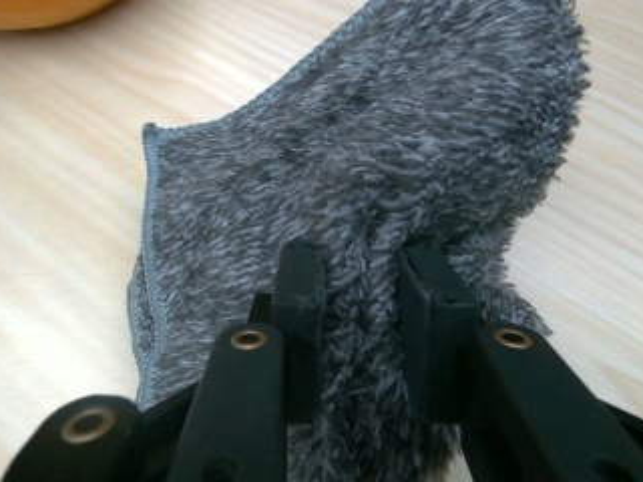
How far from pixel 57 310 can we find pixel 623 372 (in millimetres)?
221

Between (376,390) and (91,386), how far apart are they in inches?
4.92

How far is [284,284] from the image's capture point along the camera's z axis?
0.266 feet

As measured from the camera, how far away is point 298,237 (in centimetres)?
10.1

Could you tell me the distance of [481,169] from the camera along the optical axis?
10.3 centimetres

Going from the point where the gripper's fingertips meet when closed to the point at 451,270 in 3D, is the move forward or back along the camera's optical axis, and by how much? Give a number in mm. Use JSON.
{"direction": "back", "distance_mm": 27}

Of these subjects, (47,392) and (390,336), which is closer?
(390,336)

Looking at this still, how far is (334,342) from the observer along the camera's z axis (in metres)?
0.090

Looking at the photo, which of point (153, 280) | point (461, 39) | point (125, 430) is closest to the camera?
point (125, 430)

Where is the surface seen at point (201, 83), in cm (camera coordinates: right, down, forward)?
(-5.9, -7.8, 21.4)

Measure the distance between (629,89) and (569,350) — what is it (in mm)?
135

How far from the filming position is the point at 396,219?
0.098 m

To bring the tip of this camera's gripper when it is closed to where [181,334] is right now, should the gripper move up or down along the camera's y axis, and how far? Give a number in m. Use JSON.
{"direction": "down", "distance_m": 0.020}

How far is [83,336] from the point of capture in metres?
0.170

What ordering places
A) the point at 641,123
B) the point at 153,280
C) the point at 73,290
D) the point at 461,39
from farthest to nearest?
the point at 641,123 > the point at 73,290 > the point at 153,280 > the point at 461,39

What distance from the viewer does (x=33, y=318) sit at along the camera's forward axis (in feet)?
0.567

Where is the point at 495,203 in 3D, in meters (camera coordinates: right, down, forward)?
(0.045, -0.010, 0.112)

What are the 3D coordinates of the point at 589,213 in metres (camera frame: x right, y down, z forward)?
(0.115, -0.012, 0.187)

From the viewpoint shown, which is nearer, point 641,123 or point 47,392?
point 47,392

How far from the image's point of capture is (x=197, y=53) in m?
0.222

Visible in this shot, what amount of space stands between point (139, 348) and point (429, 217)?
0.343 feet

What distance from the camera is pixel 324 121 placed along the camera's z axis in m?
0.132

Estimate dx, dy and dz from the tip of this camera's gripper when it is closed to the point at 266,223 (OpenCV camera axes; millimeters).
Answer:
(-24, -11, 10)

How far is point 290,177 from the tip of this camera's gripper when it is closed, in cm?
3.3

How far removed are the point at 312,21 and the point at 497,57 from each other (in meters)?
0.146

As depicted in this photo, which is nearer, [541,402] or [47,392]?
[541,402]

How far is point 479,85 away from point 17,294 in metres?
0.187
